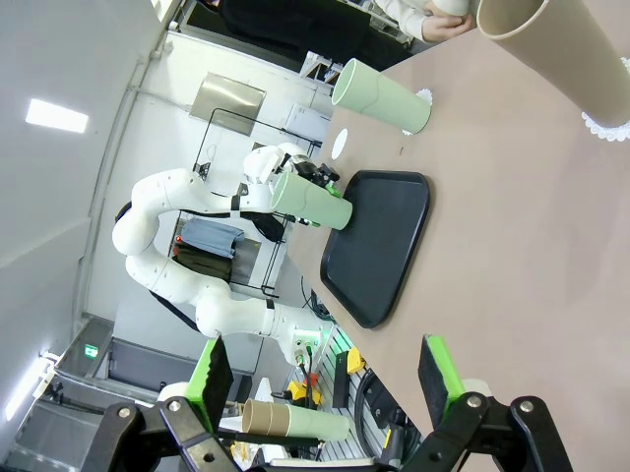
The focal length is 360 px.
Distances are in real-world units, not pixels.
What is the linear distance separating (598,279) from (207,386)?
300 mm

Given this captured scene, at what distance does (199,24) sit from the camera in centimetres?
369.6

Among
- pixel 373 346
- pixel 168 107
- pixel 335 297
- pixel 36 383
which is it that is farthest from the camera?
pixel 168 107

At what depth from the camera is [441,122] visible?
53.7cm

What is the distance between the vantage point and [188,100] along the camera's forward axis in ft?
12.81

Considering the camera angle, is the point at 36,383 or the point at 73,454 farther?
the point at 36,383

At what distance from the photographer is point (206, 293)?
37.92 inches

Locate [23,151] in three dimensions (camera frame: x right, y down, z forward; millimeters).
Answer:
(-2050, -648, 1797)

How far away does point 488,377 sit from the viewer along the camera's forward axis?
0.32 m

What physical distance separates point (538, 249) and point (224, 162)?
4204mm

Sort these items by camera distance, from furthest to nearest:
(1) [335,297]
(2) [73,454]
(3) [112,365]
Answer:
(3) [112,365], (2) [73,454], (1) [335,297]

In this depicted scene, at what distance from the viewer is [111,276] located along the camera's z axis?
402.9 centimetres

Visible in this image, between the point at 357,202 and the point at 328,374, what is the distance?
0.52 meters

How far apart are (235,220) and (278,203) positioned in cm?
378.2

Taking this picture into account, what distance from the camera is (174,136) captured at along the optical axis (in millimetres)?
3936

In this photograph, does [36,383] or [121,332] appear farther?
[121,332]

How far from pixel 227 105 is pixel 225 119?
17.6 cm

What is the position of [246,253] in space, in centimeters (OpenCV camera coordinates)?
(-91.7, 9.7, 443.0)

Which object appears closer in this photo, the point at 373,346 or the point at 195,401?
the point at 195,401

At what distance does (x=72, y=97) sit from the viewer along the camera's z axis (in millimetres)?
2218

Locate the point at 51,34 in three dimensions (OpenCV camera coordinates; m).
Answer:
(-1.724, -1.357, 1.527)

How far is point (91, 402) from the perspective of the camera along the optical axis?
2.93m

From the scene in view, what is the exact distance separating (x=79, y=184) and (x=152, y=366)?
2.80m
